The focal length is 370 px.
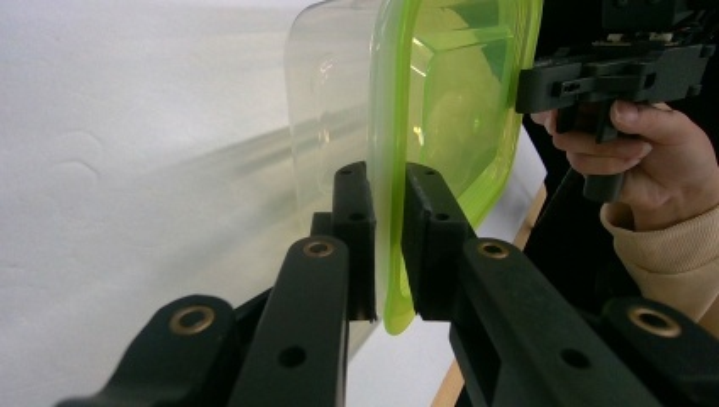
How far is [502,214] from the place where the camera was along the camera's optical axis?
12.92 inches

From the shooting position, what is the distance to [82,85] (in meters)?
0.121

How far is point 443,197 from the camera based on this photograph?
0.092 meters

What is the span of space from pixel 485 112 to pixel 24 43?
188mm

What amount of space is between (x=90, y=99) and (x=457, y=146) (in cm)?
15.5

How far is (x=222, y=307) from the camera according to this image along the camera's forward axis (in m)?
0.061

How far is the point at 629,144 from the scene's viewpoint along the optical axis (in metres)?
0.237

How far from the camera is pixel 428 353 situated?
0.192m

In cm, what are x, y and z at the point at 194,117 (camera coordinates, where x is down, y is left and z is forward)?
(-3.4, 6.6, 14.7)

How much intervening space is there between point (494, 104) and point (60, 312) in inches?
7.79

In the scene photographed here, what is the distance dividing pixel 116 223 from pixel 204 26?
10.2 cm

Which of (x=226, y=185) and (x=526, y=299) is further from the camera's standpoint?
(x=226, y=185)

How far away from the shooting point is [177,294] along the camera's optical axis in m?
0.119

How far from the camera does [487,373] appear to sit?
0.225 ft

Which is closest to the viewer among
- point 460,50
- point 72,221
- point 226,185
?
point 72,221

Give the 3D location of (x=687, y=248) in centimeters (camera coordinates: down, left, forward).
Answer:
(3.6, -26.3, 29.3)

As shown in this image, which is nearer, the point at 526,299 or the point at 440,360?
the point at 526,299
